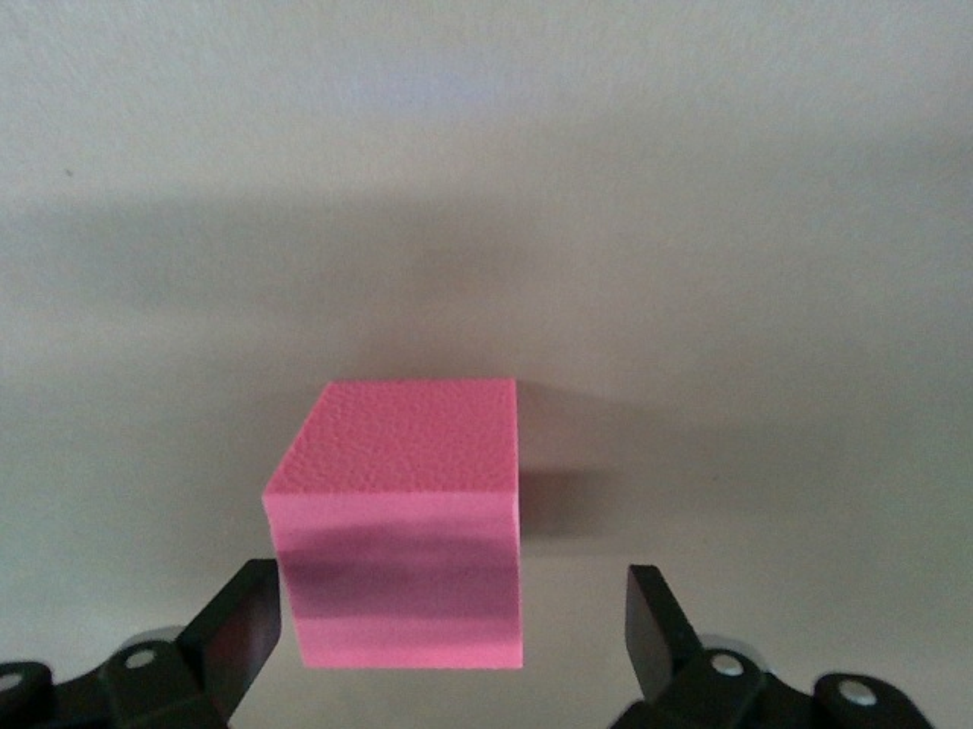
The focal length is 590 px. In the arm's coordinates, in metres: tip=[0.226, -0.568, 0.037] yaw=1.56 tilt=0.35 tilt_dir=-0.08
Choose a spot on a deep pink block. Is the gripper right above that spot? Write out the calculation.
Deep pink block: pixel (403, 524)
Where the gripper would land: (454, 593)
Gap right in the image ~ -0.008 m
Gap up in the image ~ 0.040 m
Image right, in the arm's axes = (cos(yaw), sin(yaw)) = (cos(1.56), sin(1.56)) = (0.011, 1.000)
Image up, in the arm's axes = (-sin(yaw), cos(yaw)) = (-1.000, 0.011)
Move = gap right * image right + gap up * image up = -0.008 * (0.011, 1.000) + 0.040 * (-1.000, 0.011) = (-0.040, -0.008) m
Target = tip + move = (0.226, -0.568) + (-0.040, -0.008) = (0.186, -0.576) m
Distance to move = sqrt((-0.040)**2 + (-0.008)**2) = 0.041 m
Lined up (within 0.02 m)? 0.041 >= 0.02, so no
